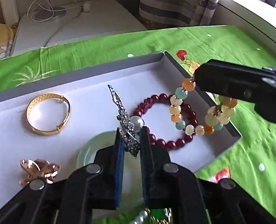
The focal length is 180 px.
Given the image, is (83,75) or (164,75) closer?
(83,75)

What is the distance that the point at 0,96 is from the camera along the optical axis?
0.608ft

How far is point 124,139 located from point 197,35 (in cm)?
35.3

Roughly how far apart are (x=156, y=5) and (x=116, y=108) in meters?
0.609

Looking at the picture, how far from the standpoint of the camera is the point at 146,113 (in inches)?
8.93

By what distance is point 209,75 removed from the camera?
0.107 m

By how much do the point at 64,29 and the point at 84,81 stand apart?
494mm

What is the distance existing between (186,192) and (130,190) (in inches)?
4.10

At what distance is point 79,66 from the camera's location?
273 mm

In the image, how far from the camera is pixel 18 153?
0.170m

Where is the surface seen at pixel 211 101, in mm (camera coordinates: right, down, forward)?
(90, -11, 212)

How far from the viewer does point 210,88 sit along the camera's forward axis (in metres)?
0.108

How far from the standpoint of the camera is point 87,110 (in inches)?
8.62

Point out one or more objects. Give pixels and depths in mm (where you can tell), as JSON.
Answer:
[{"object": "white nightstand", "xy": [79, 23], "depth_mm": 637}, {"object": "green jade bangle", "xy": [85, 155]}, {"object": "green pendant", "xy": [159, 216], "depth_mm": 152}, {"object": "gold ring ornament", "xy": [40, 171]}, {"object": "green bedspread", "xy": [252, 160], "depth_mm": 197}, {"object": "silver brooch", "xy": [123, 114]}]

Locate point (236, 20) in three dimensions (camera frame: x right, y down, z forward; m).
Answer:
(0.321, -0.281, 0.470)

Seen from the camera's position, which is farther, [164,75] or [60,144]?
[164,75]

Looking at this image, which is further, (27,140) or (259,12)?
(259,12)

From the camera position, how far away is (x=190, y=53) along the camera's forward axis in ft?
1.072
